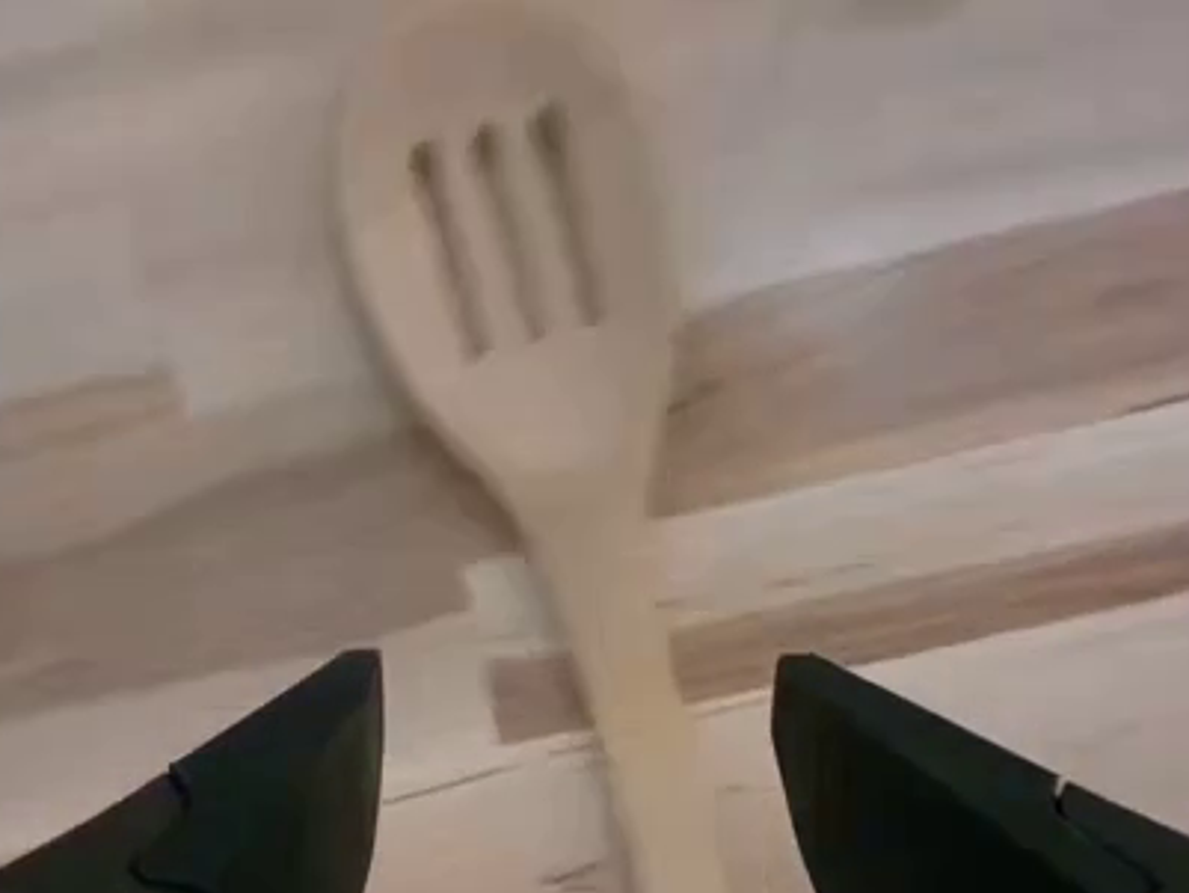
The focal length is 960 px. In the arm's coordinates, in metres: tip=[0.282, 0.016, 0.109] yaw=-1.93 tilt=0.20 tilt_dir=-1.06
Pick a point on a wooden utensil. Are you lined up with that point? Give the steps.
Wooden utensil: pixel (499, 212)
Going straight down, the gripper lands at: (469, 529)
Offset right in the picture ~ 0.006 m
Offset up in the picture ~ 0.066 m
Picture right, in the arm's axes = (cos(yaw), sin(yaw)) = (cos(-1.93), sin(-1.93)) = (-0.352, -0.936)
Picture up, in the arm's axes = (-sin(yaw), cos(yaw)) = (0.936, -0.352)
Move = offset right * picture right + offset up * picture up = 0.006 * (-0.352, -0.936) + 0.066 * (0.936, -0.352) = (0.060, -0.029) m
Goal = tip + move = (0.282, 0.016) + (0.060, -0.029) = (0.342, -0.013) m
Length of the move = sqrt(0.060**2 + (-0.029)**2) = 0.067 m
Lined up (within 0.02 m)? 0.067 >= 0.02, so no
